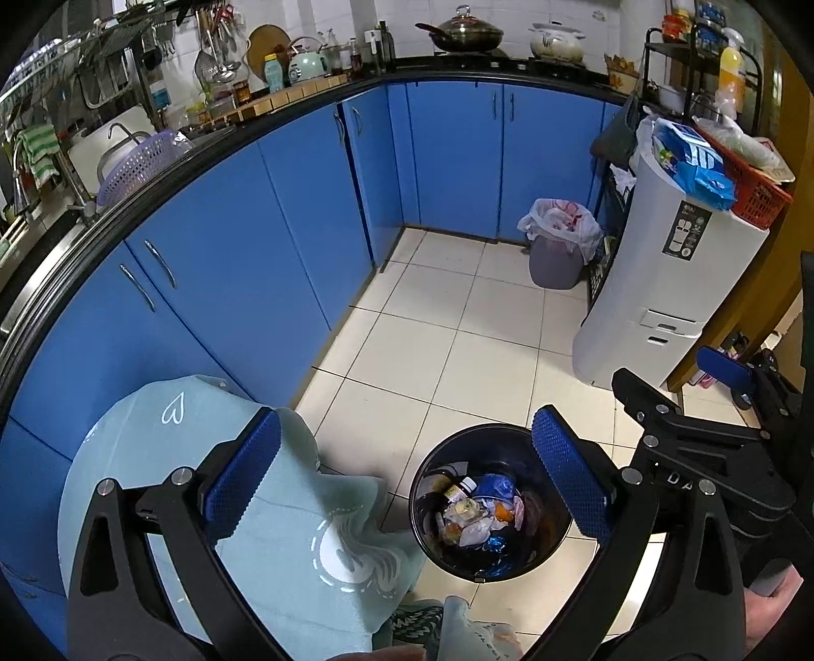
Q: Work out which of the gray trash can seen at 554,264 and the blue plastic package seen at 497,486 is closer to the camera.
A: the blue plastic package
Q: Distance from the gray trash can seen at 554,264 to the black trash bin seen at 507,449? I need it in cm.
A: 85.6 cm
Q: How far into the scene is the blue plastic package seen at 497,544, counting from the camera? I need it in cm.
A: 47.8 cm
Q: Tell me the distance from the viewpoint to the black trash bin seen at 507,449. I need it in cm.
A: 48.5 cm
